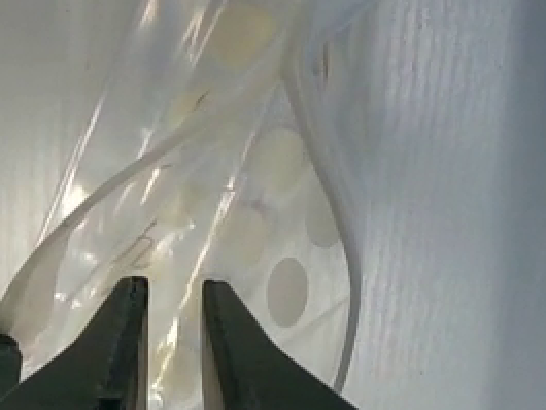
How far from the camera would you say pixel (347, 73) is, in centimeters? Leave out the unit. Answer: 21.7
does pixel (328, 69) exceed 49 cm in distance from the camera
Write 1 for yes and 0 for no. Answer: 0
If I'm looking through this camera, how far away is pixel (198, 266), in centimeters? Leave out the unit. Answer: 23.6
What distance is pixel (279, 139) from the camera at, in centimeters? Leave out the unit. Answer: 22.3
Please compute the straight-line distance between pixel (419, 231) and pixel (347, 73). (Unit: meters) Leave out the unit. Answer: 0.049
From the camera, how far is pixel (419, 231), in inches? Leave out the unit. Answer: 9.1
